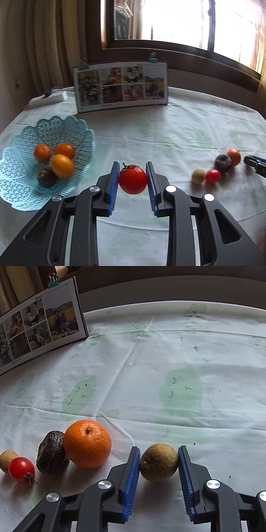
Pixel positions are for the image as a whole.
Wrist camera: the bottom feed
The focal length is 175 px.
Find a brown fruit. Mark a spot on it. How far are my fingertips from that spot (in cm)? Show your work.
Where the fingertips would meet: pixel (160, 455), depth ≈ 12.9 cm
Brown fruit: pixel (159, 462), depth ≈ 10.6 cm
Forward = object depth − fingertip depth = 10.6 − 12.9 = -2.3 cm
Right of the fingertips ≈ -0.1 cm
Down from the fingertips ≈ -0.1 cm
Straight-line distance = √(forward² + right² + down²) = √((-2.3)² + (-0.1)² + (-0.1)²) = 2.3 cm
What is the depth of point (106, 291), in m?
0.57
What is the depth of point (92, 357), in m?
0.26
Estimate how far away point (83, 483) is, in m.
0.13
